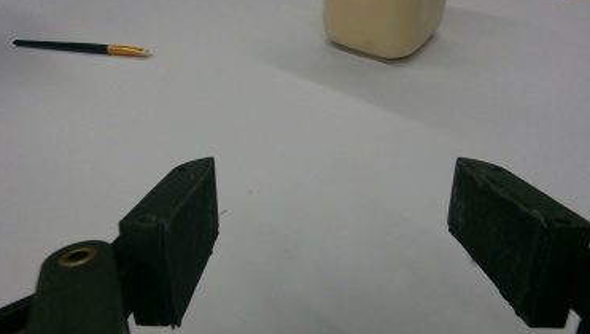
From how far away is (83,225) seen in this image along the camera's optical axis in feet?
0.613

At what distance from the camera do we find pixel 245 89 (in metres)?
0.262

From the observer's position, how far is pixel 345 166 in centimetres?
20.2

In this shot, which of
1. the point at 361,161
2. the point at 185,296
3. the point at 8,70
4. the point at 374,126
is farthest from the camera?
the point at 8,70

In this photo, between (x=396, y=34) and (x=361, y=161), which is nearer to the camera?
(x=361, y=161)

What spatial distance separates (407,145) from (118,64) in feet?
0.833

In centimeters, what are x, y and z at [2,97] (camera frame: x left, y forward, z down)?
(23.4, 27.9, -5.6)

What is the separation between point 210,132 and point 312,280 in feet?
0.402

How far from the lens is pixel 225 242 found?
17.3cm

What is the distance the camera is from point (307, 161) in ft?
0.678

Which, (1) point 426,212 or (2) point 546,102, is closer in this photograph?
(1) point 426,212

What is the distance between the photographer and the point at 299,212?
0.182 m

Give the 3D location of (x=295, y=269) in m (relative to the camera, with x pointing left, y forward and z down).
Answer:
(0.000, 0.160, 0.047)

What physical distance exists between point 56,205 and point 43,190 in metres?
0.018

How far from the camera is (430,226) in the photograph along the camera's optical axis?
170 millimetres

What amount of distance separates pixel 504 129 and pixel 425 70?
7.8 centimetres

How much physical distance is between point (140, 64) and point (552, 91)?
12.71 inches

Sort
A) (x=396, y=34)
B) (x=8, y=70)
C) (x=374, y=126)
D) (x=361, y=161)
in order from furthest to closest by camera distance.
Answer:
(x=8, y=70), (x=396, y=34), (x=374, y=126), (x=361, y=161)

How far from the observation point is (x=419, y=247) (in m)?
0.163

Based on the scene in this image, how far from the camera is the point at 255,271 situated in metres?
0.161

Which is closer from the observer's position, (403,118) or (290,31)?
(403,118)

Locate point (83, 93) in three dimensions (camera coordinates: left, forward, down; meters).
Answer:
(0.168, 0.276, -0.059)

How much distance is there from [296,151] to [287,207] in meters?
0.042
